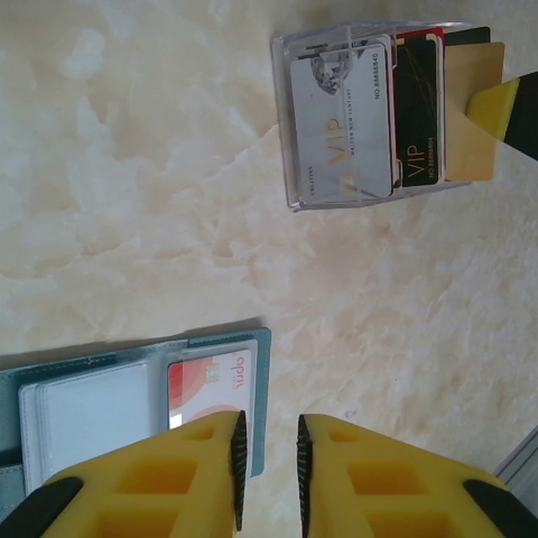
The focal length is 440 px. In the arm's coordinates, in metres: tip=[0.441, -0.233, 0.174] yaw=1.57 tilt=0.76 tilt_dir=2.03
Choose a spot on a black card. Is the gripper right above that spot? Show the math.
Black card: at (417, 53)
Where the gripper would land: (63, 308)
Error right in the picture ~ 0.188 m
Error up in the picture ~ 0.140 m
Picture right, in the arm's axes = (cos(yaw), sin(yaw)) = (cos(1.57), sin(1.57)) = (0.001, 1.000)
Picture up, in the arm's axes = (-sin(yaw), cos(yaw)) = (-1.000, 0.001)
Move = error right * picture right + error up * picture up = 0.188 * (0.001, 1.000) + 0.140 * (-1.000, 0.001) = (-0.140, 0.188) m
Goal = tip + move = (0.441, -0.233) + (-0.140, 0.188) = (0.301, -0.045) m
Distance to move = sqrt((-0.140)**2 + 0.188**2) = 0.234 m
Lined up (within 0.02 m)? 0.234 >= 0.02, so no
